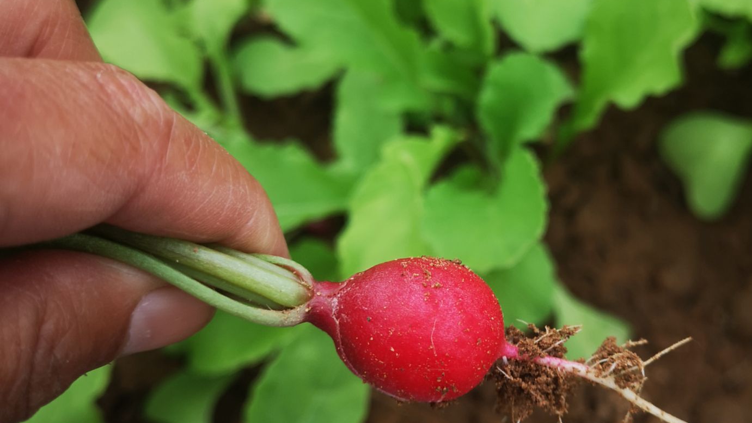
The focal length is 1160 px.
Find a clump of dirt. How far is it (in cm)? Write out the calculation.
Pixel: (560, 373)
Edge pixels: (494, 378), (642, 367)
Apparent size = sqrt((642 - 494)^2 + (378 - 367)^2) = 148 px
Actual size: about 1.8 cm
Distance from the camera = focal length * actual size / apparent size = 1160 * 1.8 / 148 = 14.1 cm
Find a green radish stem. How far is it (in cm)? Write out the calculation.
Pixel: (207, 272)
Edge pixels: (47, 242), (307, 300)
Apparent size = sqrt((307 - 47)^2 + (300 - 242)^2) = 266 px
Actual size: about 3.0 cm
Distance from the camera = focal length * actual size / apparent size = 1160 * 3.0 / 266 = 13.1 cm
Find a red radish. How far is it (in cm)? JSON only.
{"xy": [407, 330], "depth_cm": 13.4}
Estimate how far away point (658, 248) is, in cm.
20.9
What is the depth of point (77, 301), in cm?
12.9
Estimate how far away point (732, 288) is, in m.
0.205
